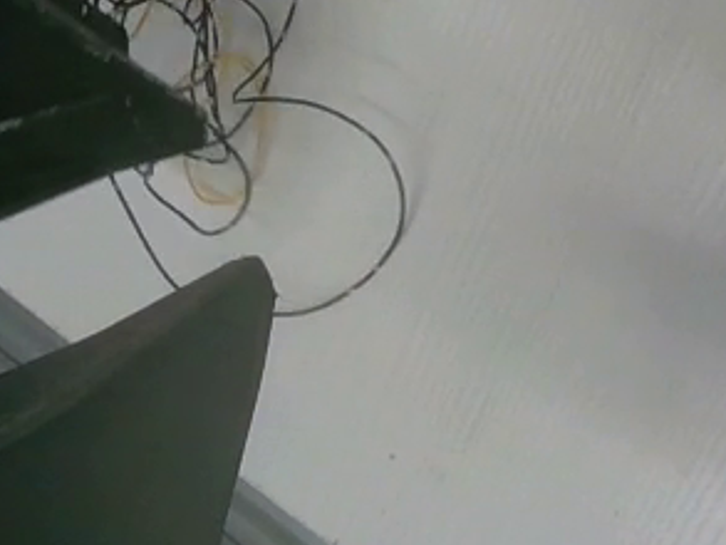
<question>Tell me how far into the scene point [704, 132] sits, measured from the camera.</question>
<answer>28.7 cm</answer>
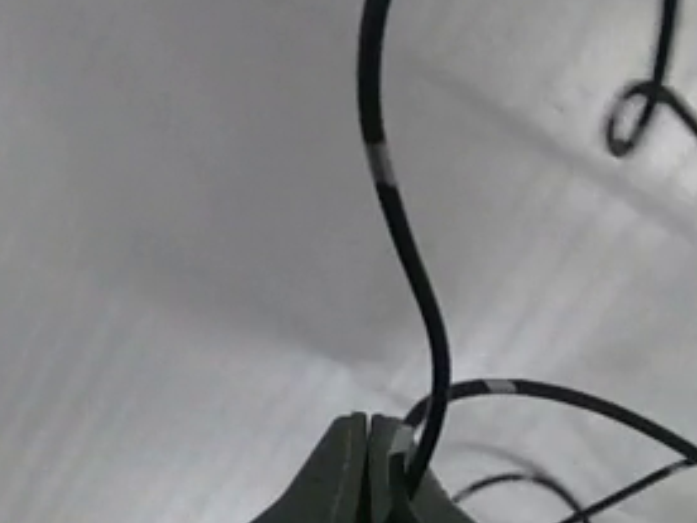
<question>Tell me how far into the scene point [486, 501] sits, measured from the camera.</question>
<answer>17.5 cm</answer>
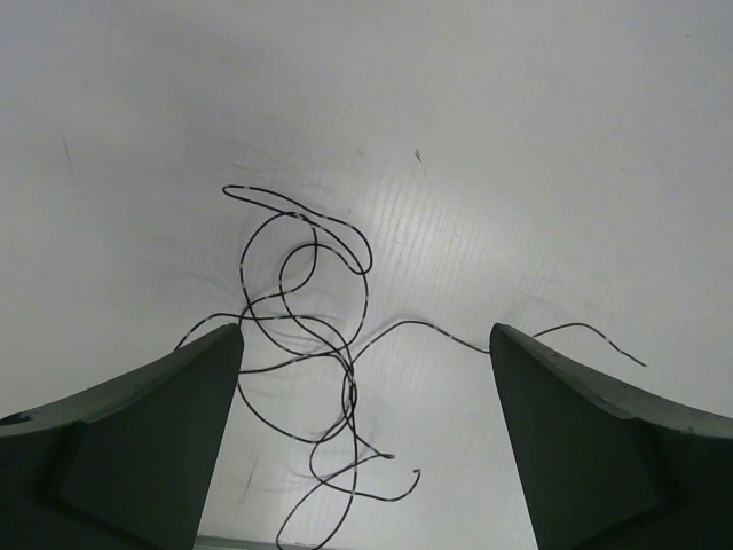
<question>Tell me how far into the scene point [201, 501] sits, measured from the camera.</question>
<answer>11.6 cm</answer>
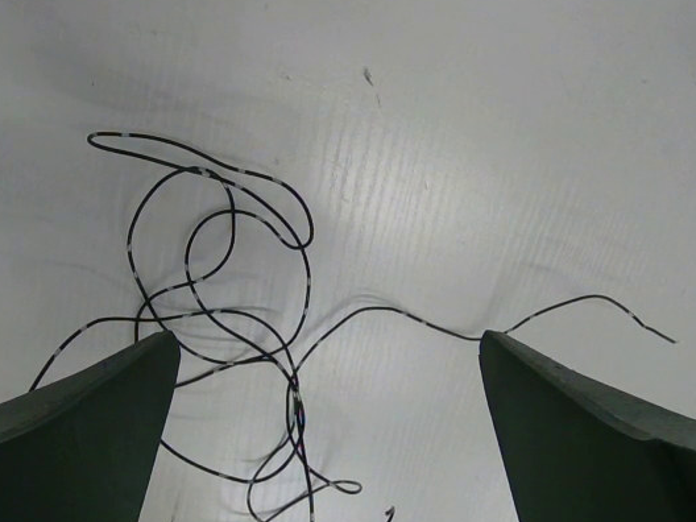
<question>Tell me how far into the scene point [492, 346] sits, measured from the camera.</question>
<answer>14.2 cm</answer>
